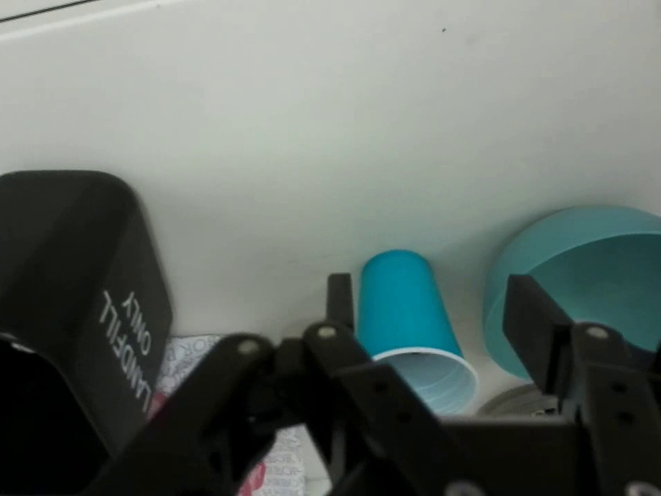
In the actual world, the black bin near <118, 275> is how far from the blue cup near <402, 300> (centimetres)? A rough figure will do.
Estimated: 20 cm.
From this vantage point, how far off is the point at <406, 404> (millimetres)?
The depth is 91 mm.
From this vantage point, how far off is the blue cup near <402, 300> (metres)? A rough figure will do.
It's roughly 0.37 m from the lens.
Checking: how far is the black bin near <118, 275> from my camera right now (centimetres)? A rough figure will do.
It's roughly 34 cm from the lens.
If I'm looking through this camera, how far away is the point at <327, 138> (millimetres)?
That's 361 mm.
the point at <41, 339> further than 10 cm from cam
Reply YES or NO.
YES
